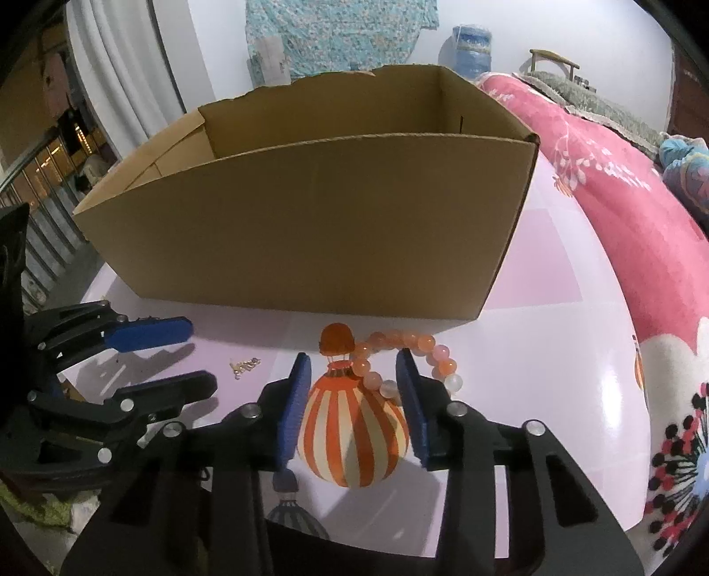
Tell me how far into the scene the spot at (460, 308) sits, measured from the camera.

0.145 m

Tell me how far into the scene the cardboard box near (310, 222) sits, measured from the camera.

0.108 m

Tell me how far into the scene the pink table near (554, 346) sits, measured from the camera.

0.123 m

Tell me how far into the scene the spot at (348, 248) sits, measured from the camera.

0.119 m

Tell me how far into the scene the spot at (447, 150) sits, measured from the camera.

0.073 m

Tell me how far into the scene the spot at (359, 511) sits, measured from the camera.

0.101 m

